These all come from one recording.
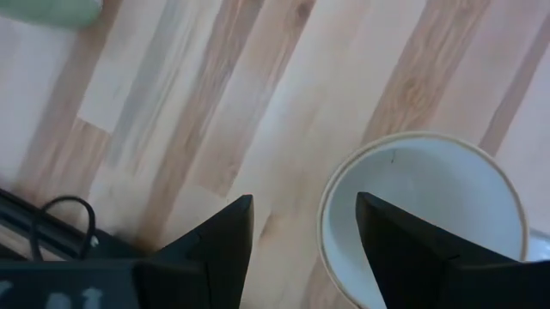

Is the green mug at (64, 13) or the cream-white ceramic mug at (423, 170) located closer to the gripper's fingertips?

cream-white ceramic mug

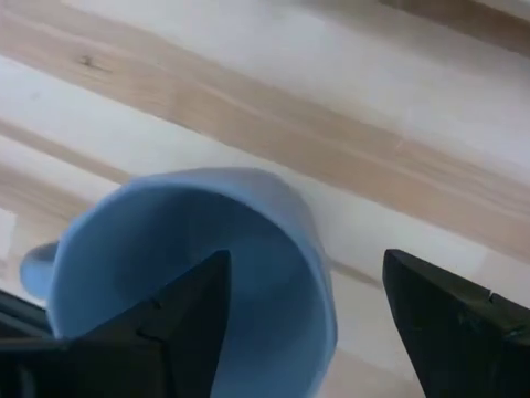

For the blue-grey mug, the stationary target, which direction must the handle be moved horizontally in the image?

right

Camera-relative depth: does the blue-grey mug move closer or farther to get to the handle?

closer

